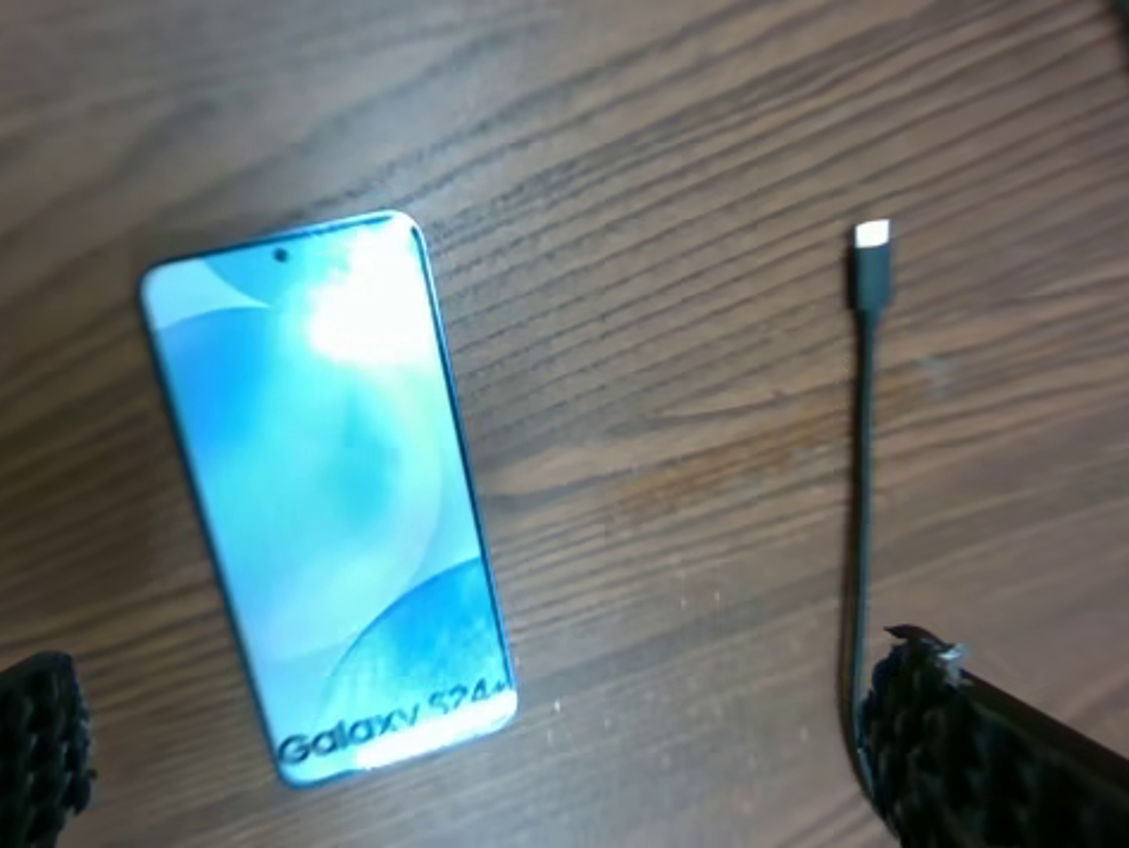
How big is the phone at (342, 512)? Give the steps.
True size: about 15.7 cm
Opposite edges: (274, 237), (404, 757)
Size in the image = sqrt((404 - 274)^2 + (757 - 237)^2) = 536 px
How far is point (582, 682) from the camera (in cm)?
25.4
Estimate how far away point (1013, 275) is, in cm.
26.3
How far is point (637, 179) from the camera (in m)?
0.228
